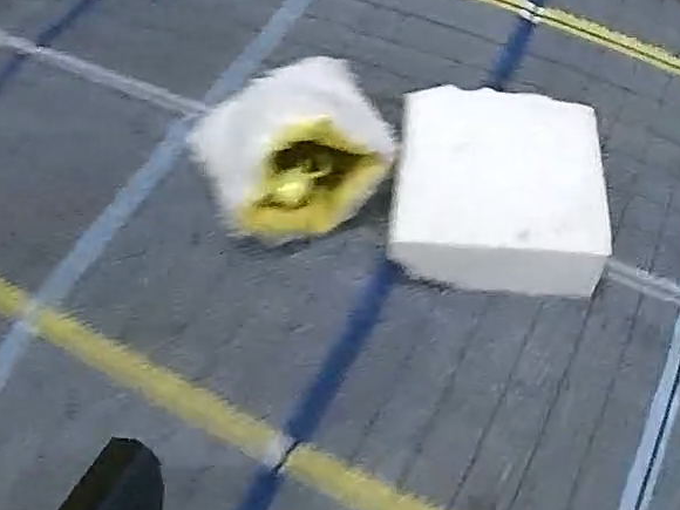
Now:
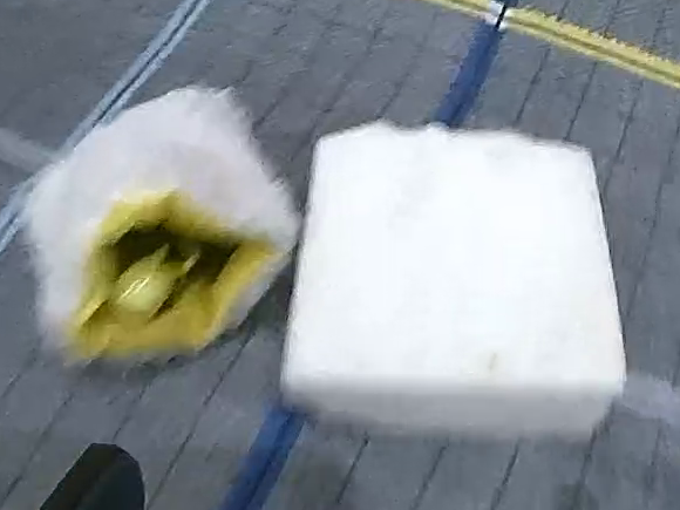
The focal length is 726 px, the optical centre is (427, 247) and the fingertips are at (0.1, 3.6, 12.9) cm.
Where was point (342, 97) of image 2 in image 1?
[417, 69]
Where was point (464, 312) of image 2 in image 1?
[507, 207]
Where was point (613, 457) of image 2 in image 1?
[607, 310]
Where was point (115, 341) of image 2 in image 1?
[267, 224]
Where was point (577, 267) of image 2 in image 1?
[582, 184]
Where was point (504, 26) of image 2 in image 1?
[536, 20]
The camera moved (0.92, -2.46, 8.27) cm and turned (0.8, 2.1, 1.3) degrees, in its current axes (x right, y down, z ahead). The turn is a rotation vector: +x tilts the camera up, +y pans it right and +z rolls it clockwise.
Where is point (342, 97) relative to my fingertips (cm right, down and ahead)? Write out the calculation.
In image 1: (417, 69)
Lens distortion: small
With the camera's turn undone = (417, 69) rotated by (-0.8, -2.1, -1.3) degrees = (387, 80)
Parallax in x = 387 - 342 = 45 px
Pixels from centre = 387 - 427 = -40 px
Depth = (focal length * move right - pixels from centre * move ahead) / parallax = (726 * 0.92 - (-40) * 8.27) / 45 = (667.92 - (-330.8)) / 45 = 998.72 / 45 = 22.2 cm
Right of the camera ~ -2.7 cm
Down from the camera ~ -4.7 cm
Offset = (right, down, depth) - fingertips = (-2.7, -4.7, 22.2) - (0.1, 3.6, 12.9) = (-2.8, -8.3, 9.3) cm
Would the fingertips close on that exact spot? no
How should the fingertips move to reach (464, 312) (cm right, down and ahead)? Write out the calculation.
In image 1: (507, 207)
Lens distortion: small
With the camera's turn undone = (507, 207) rotated by (-0.8, -2.1, -1.3) degrees = (479, 216)
Parallax in y = 216 - 312 = -96 px
Pixels from centre = 216 - 247 = -31 px
Depth = (focal length * move down - pixels from centre * move ahead) / parallax = (726 * (-2.46) - (-31) * 8.27) / (-96) = (-1785.96 - (-256.37)) / (-96) = -1529.59 / (-96) = 15.9 cm
Right of the camera = (x - centre x) * depth / focal length = (464 - 427) * 15.9 / 726 = 0.8 cm
Down from the camera = (y - centre y) * depth / focal length = (312 - 247) * 15.9 / 726 = 1.4 cm
Offset = (right, down, depth) - fingertips = (0.8, 1.4, 15.9) - (0.1, 3.6, 12.9) = (0.7, -2.2, 3.0) cm
Would the fingertips close on that exact spot? no
